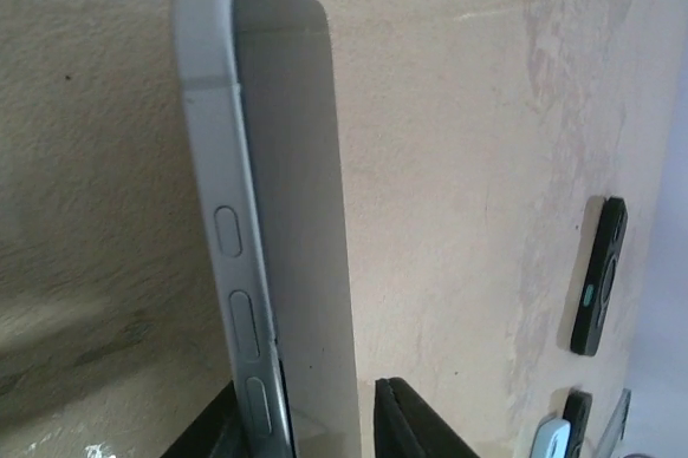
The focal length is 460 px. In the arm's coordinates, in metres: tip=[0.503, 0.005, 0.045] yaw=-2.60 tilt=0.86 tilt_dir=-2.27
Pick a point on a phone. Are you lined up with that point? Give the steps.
Phone: pixel (251, 37)
Spot straight below the gripper: (227, 359)
Offset right in the picture ~ -0.023 m, ignoring height (the point only appears right of the landing spot because of the viewpoint)
Offset up in the picture ~ 0.066 m
Picture right, in the arm's axes = (cos(yaw), sin(yaw)) = (cos(-2.60), sin(-2.60)) = (-0.857, -0.516)
Picture up, in the arm's axes = (-sin(yaw), cos(yaw)) = (0.516, -0.857)
Move = offset right * picture right + offset up * picture up = -0.023 * (-0.857, -0.516) + 0.066 * (0.516, -0.857) = (0.054, -0.045) m
Goal = tip + move = (0.503, 0.005) + (0.054, -0.045) = (0.557, -0.040) m
Length of the move = sqrt(0.054**2 + (-0.045)**2) = 0.070 m
Lined up (within 0.02 m)? 0.070 >= 0.02, so no
